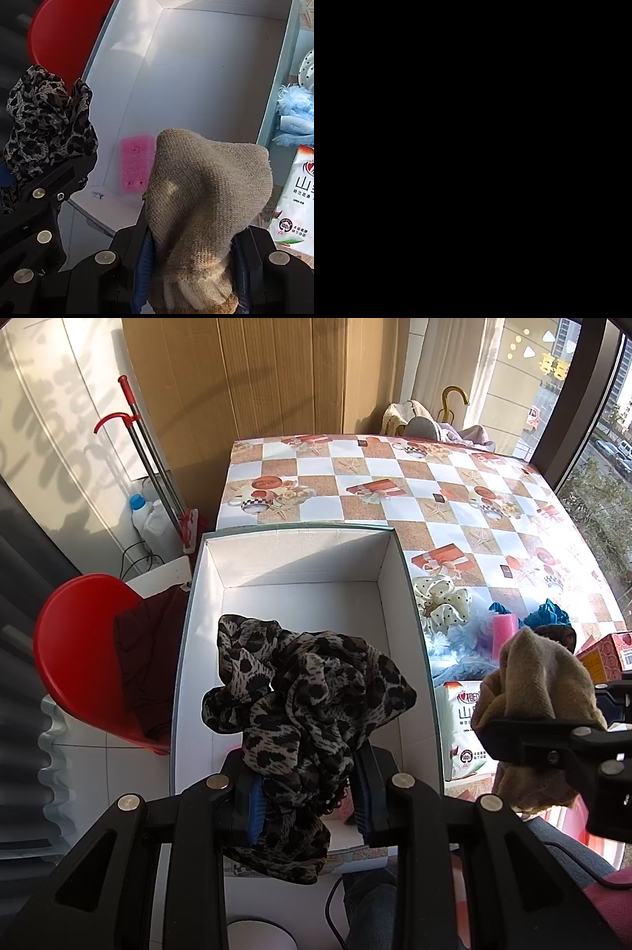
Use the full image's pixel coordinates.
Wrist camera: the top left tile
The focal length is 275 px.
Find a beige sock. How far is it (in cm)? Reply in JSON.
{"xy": [204, 205], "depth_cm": 8.7}
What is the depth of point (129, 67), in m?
0.356
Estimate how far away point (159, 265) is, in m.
0.091
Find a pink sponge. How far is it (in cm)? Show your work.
Location: (137, 163)
Endpoints: (134, 193), (138, 136)
Apparent size = √((138 - 134)² + (193 - 136)²) = 57 px
Physical size ≈ 7.2 cm
Depth = focal length × physical size / apparent size = 275 × 7.2 / 57 = 34.7 cm
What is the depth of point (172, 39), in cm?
36.4
